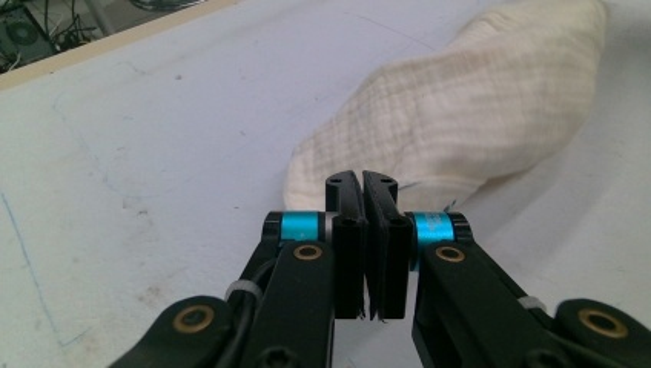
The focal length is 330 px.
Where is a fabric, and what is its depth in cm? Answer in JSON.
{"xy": [453, 118], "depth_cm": 18.2}
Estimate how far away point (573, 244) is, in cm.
17.9
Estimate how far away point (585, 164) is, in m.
0.22
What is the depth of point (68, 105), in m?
0.28
